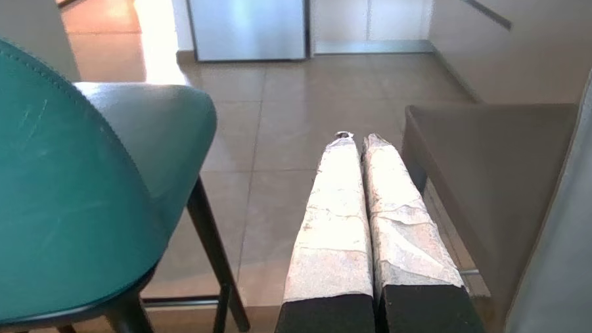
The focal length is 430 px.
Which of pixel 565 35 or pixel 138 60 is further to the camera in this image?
pixel 138 60

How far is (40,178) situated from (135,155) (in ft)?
0.65

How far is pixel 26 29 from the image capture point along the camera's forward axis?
1079 mm

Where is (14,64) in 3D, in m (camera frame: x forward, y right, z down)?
(0.241, -0.153, -0.056)

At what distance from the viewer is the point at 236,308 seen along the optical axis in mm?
943

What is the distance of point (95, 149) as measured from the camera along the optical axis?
0.989 ft

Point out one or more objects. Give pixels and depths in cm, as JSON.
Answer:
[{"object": "teal stool", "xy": [11, 180], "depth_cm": 27.4}]

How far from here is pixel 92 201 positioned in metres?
0.32

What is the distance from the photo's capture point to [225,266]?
0.85 m

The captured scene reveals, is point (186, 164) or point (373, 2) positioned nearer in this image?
point (186, 164)

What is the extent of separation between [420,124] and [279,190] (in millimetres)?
862

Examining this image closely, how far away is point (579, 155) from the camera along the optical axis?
0.866 feet

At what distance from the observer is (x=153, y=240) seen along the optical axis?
400 millimetres

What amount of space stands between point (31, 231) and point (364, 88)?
6.167 ft

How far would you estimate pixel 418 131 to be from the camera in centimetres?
61.3

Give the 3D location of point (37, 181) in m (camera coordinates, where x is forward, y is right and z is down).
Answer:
(0.284, -0.166, 0.010)

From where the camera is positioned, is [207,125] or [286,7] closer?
[207,125]

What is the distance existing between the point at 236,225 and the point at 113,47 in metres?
1.85
